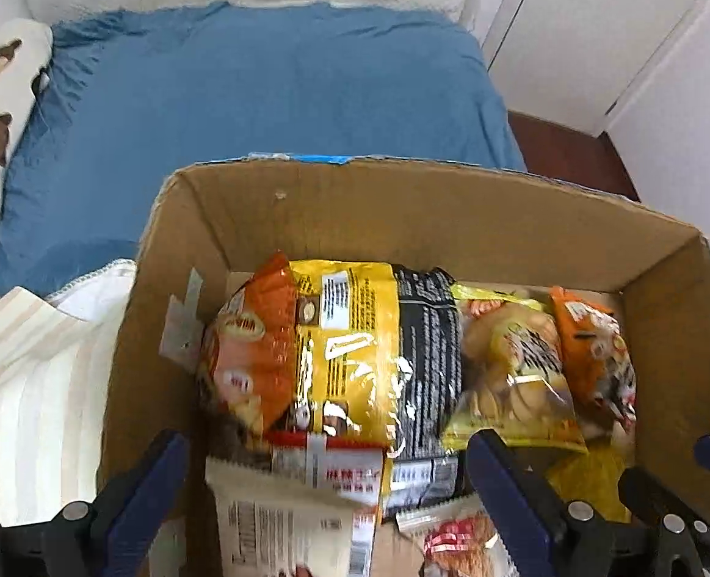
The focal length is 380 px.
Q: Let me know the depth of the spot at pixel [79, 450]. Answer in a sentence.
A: The spot at pixel [79, 450] lies at roughly 16.7 centimeters from the camera.
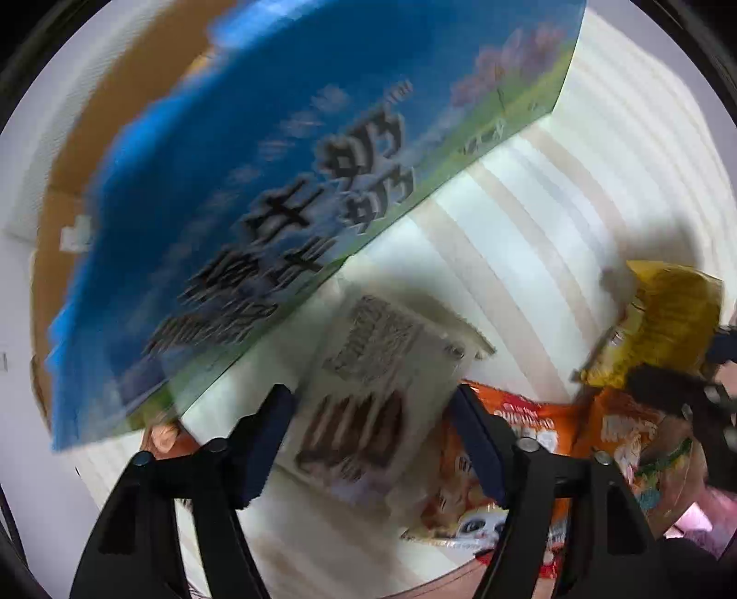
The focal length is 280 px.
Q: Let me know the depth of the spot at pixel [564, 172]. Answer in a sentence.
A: The spot at pixel [564, 172] lies at roughly 10.4 centimeters from the camera.
